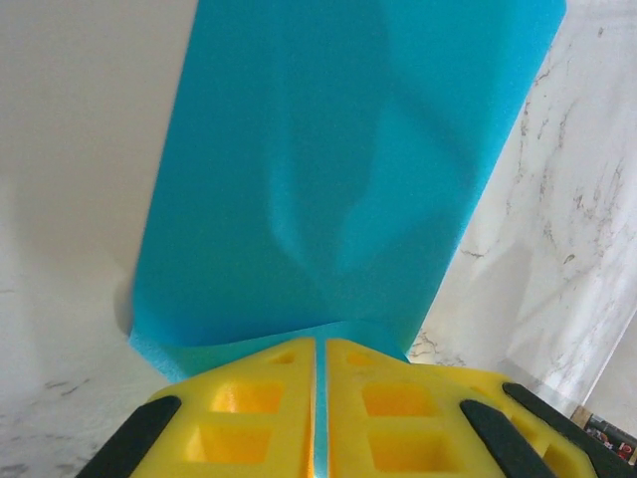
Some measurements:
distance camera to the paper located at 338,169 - 8.6 centimeters
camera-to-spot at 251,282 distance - 8.3 centimeters
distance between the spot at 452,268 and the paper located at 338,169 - 7.2 centimeters
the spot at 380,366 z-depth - 7.5 centimeters
